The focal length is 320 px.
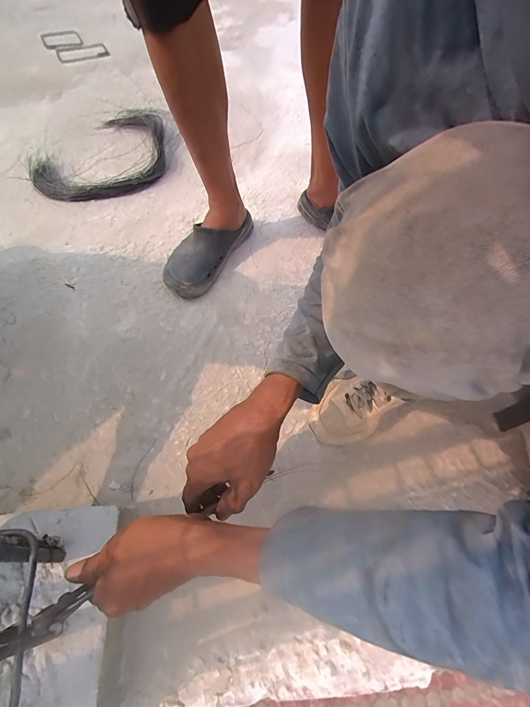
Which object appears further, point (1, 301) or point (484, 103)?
point (1, 301)

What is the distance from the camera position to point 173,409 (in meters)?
0.537

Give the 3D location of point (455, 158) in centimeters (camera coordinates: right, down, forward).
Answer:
(7.2, -7.4, 12.1)

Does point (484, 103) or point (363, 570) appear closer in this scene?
point (484, 103)

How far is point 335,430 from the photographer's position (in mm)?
467

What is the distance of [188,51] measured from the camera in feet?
1.432

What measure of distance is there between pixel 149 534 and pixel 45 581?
0.606 ft

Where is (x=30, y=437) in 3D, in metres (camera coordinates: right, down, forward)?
(-0.375, 0.134, 0.509)

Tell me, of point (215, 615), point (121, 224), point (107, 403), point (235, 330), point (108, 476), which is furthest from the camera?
point (121, 224)

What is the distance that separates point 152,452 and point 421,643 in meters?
0.406

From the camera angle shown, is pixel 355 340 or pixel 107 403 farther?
pixel 107 403

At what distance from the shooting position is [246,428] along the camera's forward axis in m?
0.312

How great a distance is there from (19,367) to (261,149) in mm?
918

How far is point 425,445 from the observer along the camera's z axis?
49.0 centimetres

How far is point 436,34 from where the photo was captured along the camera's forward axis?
160 millimetres

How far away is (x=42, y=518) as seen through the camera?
15.31 inches

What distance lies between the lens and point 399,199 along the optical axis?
0.128m

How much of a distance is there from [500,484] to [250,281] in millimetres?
560

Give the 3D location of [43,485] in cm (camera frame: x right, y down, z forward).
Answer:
(-32.5, 19.3, 46.8)

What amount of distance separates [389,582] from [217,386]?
39.6 centimetres

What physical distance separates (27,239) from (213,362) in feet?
2.049

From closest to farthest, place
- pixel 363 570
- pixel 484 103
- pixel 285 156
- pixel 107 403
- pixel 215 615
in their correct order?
pixel 484 103 → pixel 363 570 → pixel 215 615 → pixel 107 403 → pixel 285 156

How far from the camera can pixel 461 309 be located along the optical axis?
12.0 cm
